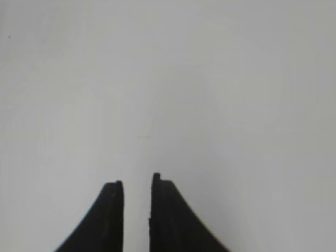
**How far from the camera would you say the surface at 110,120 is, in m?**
0.39 m.

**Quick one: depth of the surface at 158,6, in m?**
0.49 m.

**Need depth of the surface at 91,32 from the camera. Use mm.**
466 mm.

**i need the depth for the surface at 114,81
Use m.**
0.42 m.

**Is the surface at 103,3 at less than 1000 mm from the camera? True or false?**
True.

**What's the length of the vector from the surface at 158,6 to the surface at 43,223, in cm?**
30 cm.

